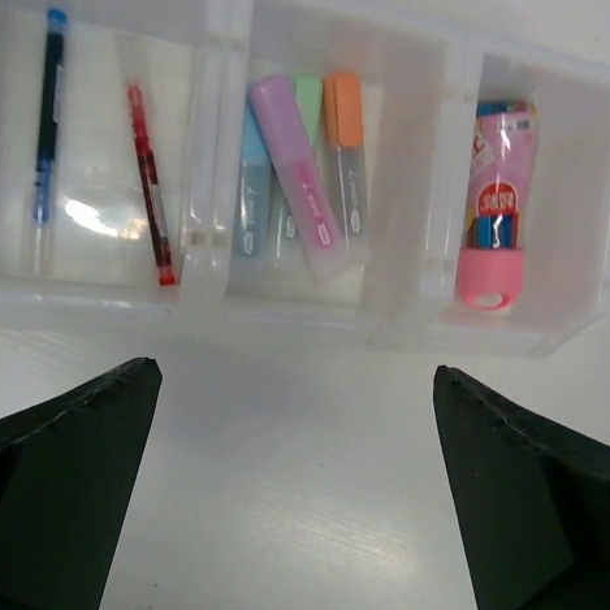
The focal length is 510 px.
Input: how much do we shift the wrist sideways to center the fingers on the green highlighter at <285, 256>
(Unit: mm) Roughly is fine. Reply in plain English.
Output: About 13 mm to the left, I think.
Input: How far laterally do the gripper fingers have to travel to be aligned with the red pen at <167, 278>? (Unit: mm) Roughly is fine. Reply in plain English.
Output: Roughly 80 mm to the left for the red pen at <167, 278>.
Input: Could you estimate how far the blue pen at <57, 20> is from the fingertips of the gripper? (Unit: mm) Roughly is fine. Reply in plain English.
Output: Roughly 250 mm.
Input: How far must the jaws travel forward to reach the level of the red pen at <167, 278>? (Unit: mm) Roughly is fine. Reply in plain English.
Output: About 124 mm.
